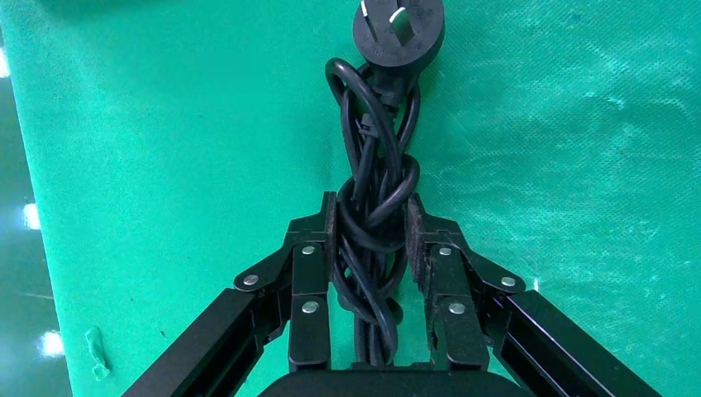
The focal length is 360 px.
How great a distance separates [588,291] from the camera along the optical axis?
0.16 m

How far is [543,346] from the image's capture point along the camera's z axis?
0.09 meters

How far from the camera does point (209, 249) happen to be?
0.23 meters

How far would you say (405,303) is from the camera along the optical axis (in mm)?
190

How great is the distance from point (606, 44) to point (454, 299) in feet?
0.40

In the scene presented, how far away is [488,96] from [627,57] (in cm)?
5.2

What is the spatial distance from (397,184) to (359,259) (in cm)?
3.7

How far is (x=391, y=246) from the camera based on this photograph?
15.7 cm

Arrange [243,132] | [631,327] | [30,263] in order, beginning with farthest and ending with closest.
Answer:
1. [30,263]
2. [243,132]
3. [631,327]

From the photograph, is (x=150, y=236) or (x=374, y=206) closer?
(x=374, y=206)

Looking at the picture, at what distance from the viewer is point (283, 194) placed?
7.96 inches

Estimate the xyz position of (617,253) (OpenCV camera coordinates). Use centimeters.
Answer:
(11.4, 2.2, 15.2)

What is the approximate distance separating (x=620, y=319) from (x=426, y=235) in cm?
10.2

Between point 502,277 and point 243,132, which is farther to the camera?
point 243,132

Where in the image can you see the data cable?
(374, 207)

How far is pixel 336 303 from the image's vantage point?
8.00 inches

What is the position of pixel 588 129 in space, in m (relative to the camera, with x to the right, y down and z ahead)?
(0.098, -0.030, 0.147)

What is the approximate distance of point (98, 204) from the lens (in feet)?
0.84
